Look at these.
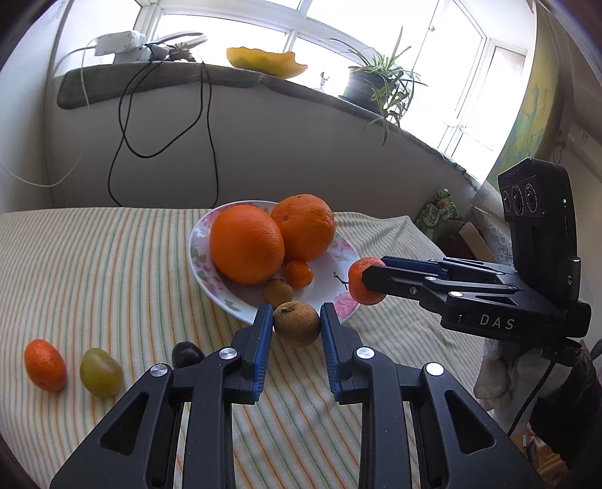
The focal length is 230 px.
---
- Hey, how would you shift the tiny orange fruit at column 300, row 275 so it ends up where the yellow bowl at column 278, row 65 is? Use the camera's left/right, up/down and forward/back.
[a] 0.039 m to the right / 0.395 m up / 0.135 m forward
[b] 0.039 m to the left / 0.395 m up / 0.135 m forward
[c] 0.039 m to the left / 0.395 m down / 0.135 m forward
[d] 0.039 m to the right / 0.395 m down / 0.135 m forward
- b
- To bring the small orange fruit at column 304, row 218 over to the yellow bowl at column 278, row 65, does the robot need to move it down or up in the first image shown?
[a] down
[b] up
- b
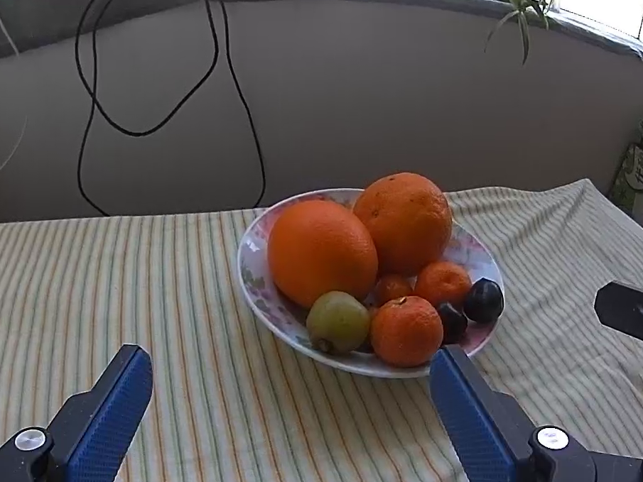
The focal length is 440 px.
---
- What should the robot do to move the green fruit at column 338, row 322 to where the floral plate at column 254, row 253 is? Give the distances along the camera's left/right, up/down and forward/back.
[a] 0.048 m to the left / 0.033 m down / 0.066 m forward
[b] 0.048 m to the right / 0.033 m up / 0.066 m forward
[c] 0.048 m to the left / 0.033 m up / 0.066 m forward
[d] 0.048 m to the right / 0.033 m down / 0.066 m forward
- c
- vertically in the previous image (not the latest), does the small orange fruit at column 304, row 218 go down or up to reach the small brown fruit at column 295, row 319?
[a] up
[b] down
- b
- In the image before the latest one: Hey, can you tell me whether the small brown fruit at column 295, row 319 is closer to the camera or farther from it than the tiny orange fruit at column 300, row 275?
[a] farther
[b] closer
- b
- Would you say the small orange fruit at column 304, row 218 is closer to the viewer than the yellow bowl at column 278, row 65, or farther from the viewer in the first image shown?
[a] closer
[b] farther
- a
